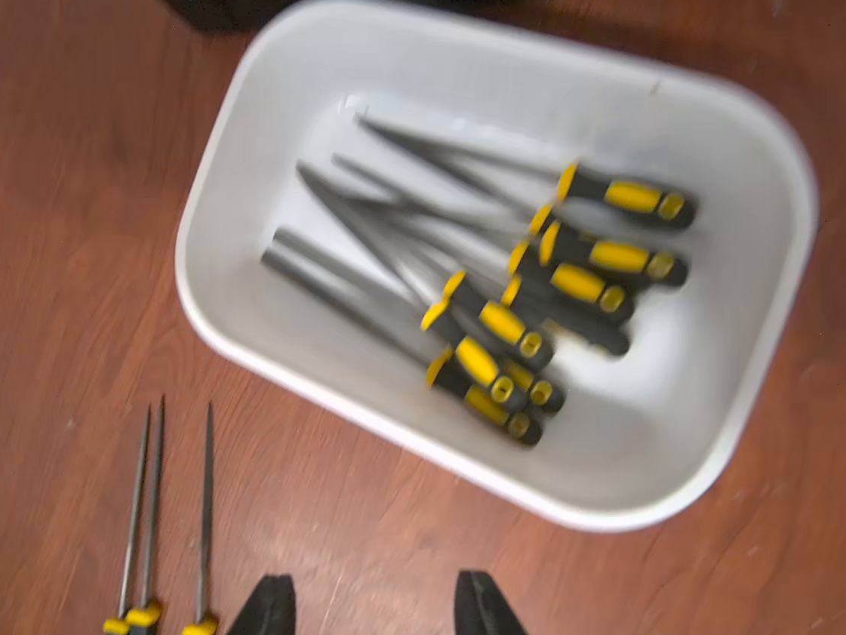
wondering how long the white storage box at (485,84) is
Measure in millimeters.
255

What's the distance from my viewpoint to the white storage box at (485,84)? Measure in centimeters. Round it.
24

